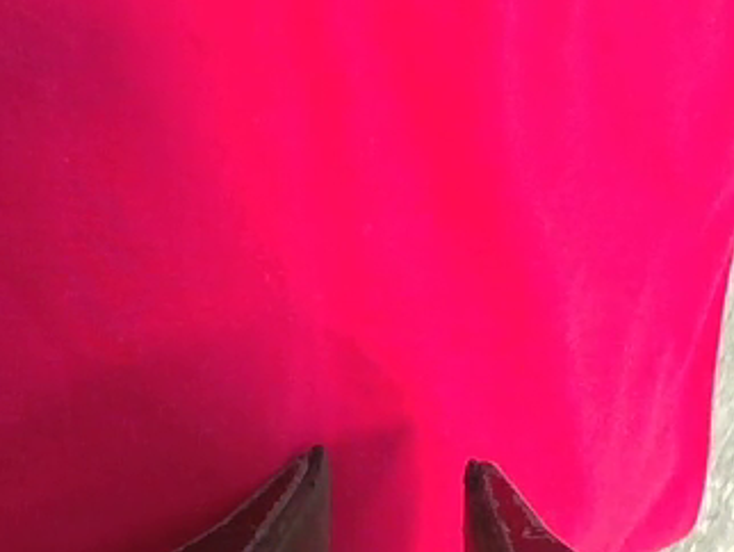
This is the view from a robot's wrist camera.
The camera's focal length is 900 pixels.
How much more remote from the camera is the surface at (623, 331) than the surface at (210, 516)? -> roughly 0.085 meters
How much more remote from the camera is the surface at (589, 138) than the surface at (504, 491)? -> roughly 0.081 meters
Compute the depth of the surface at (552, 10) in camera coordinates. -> roughly 0.190 meters
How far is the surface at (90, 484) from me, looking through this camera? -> roughly 0.124 meters
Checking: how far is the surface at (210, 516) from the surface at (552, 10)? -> roughly 0.123 meters
